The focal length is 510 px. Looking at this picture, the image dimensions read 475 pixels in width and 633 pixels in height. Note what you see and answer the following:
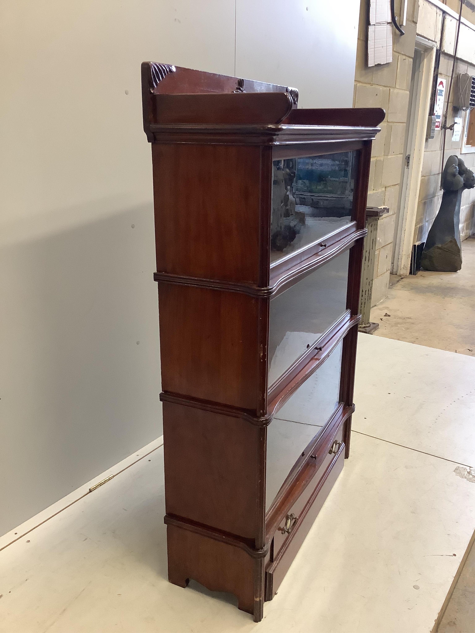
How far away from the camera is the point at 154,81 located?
107 centimetres

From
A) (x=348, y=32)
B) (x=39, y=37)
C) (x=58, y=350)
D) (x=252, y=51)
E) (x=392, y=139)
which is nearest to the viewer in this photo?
(x=39, y=37)

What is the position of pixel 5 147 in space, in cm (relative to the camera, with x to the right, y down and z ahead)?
(-61, -44, 134)

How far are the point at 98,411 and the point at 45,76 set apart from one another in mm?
1055

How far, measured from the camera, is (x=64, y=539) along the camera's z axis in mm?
1548

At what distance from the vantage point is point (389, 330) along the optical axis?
13.1ft

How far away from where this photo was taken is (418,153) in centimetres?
510

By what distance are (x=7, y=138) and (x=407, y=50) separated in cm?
359

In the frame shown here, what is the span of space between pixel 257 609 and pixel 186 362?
65 cm

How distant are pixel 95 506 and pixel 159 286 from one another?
899 mm

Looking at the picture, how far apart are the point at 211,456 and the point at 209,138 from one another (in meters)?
0.73

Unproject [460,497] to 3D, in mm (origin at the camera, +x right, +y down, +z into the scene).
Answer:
(777, 630, 1778)

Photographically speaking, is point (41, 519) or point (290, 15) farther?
point (290, 15)

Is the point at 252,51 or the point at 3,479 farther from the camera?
the point at 252,51

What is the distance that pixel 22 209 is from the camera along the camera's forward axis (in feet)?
4.64

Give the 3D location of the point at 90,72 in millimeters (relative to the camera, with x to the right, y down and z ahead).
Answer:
(-434, -722, 1515)

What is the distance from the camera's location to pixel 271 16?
2.23 metres

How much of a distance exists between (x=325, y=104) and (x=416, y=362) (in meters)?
1.51

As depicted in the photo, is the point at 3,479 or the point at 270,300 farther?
the point at 3,479

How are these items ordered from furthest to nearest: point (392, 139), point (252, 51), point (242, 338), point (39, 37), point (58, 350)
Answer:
point (392, 139), point (252, 51), point (58, 350), point (39, 37), point (242, 338)

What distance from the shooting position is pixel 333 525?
1639mm

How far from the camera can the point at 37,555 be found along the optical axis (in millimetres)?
1485

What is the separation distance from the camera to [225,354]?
3.77 ft
